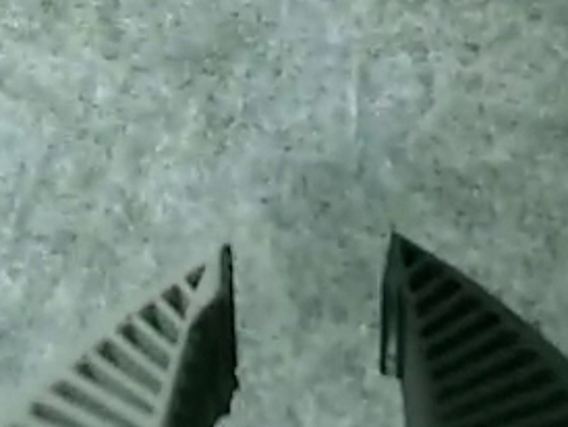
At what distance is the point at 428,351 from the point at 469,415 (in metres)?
0.01

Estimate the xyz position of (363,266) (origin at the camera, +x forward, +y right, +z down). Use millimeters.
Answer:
(142, 12, 8)

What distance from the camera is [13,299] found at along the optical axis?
0.14 meters

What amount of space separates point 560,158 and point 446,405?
0.06 m

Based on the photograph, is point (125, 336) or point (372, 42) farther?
point (372, 42)

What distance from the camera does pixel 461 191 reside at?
0.465ft

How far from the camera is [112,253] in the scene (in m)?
0.14

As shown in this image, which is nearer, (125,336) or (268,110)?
(125,336)

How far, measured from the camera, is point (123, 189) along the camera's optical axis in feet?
0.46

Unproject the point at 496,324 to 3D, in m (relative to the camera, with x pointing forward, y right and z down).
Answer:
(0.104, 0.023, 0.012)

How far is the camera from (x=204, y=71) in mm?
138

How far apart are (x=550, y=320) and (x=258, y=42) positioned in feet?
0.20

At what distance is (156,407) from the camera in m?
0.10

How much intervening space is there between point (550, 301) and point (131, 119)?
6.8 cm

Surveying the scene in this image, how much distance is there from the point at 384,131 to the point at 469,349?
4.8 centimetres

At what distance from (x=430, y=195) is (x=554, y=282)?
0.02 metres

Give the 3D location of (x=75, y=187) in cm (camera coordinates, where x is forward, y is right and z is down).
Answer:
(13.9, -3.0, -0.4)

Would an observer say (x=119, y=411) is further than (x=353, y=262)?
No

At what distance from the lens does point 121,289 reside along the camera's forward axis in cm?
14.0

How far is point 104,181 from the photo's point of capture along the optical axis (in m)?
0.14

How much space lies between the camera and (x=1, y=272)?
13.9 centimetres
